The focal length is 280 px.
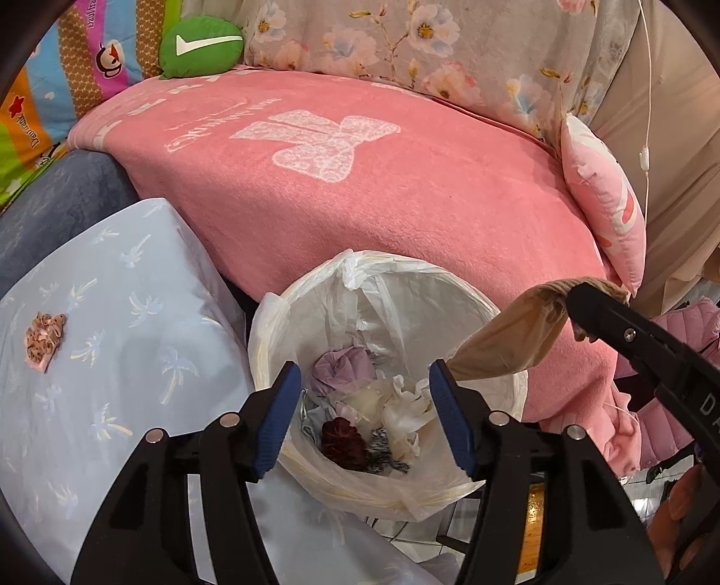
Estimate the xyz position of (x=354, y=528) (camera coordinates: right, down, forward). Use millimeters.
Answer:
(-9, 173, 149)

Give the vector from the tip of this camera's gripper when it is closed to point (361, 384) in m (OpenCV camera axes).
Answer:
(-0.007, 0.096, 0.256)

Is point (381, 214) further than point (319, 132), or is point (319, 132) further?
point (319, 132)

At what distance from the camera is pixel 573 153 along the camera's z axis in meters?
0.401

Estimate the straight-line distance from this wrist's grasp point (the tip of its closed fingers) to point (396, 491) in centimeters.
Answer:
11.5

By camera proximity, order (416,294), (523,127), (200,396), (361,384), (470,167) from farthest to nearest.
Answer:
(523,127) > (470,167) > (361,384) > (416,294) > (200,396)

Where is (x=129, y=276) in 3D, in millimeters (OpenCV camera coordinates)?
(-265, -20, 226)

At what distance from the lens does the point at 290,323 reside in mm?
249

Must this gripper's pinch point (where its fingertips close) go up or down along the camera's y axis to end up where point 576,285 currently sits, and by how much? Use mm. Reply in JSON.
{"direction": "up", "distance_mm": 39}

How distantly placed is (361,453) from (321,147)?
0.425 m

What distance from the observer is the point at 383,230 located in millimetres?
290

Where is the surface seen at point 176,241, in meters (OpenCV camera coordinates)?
(-0.227, -0.063, 0.271)

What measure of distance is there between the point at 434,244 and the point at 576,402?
1.128ft

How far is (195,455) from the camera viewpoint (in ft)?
0.200

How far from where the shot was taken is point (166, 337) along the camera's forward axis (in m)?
0.202

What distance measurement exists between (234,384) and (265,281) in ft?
0.744

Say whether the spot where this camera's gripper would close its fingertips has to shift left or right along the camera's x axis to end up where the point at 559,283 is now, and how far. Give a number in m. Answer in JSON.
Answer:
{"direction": "right", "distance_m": 0.092}

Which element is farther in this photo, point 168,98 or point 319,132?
point 168,98

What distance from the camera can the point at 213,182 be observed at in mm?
312

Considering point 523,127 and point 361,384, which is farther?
point 523,127

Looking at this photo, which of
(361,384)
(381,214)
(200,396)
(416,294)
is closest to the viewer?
(200,396)

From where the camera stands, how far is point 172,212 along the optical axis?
0.303 meters

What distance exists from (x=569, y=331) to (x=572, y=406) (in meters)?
0.167

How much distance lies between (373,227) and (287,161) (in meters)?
0.148

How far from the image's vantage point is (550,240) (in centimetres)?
34.9

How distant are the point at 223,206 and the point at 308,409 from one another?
307 millimetres

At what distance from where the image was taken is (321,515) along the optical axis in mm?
150
